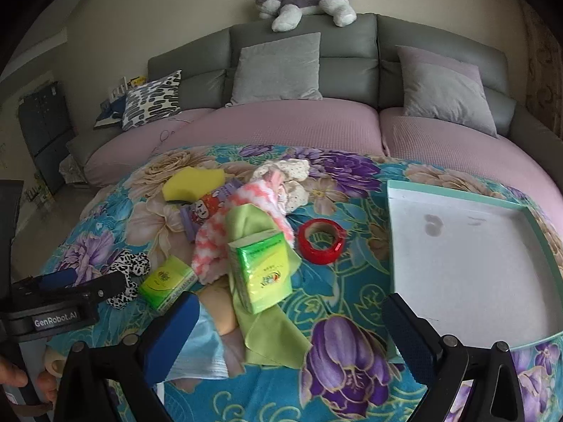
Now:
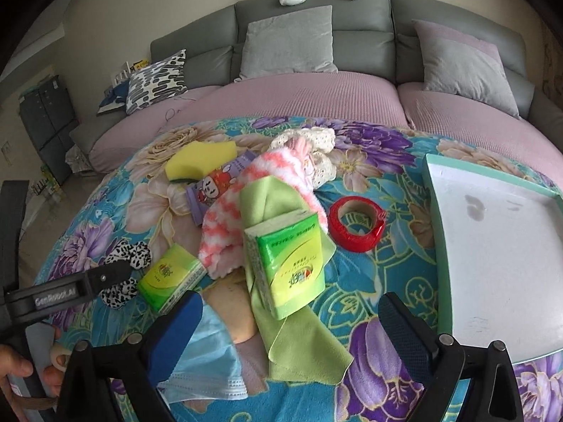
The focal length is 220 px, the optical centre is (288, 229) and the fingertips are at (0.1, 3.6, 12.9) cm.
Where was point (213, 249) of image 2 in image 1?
[204, 260]
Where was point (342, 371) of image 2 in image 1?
[303, 358]
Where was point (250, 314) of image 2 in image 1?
[231, 311]
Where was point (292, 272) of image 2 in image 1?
[263, 276]
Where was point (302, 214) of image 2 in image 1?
[271, 233]
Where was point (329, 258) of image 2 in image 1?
[296, 268]
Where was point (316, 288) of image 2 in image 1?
[284, 290]
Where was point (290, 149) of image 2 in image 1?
[266, 181]
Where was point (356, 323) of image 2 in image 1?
[317, 320]
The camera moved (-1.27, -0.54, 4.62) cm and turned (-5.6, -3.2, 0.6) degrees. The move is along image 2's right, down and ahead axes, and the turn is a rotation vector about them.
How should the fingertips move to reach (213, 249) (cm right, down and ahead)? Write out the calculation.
Match in image 1: (204, 260)
Lens distortion: too large to triangulate
Depth: about 18.9 cm
Right of the camera: about -6.7 cm
Down from the camera: about 1.8 cm
From the fingertips = (right, down, depth) - fingertips = (-6.7, 1.8, 18.9) - (0.1, 3.6, 12.9) = (-6.8, -1.8, 6.0) cm
Between the fingers? no
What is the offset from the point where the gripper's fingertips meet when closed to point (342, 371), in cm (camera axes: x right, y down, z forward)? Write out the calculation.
Match in image 1: (303, 358)
Lens distortion: too large to triangulate
Depth: about 11.8 cm
Right of the camera: about 3.5 cm
Down from the camera: about 9.3 cm
From the fingertips = (right, down, depth) - fingertips = (3.5, 9.3, 11.8) - (0.1, 3.6, 12.9) = (3.4, 5.7, -1.1) cm
Between the fingers? no
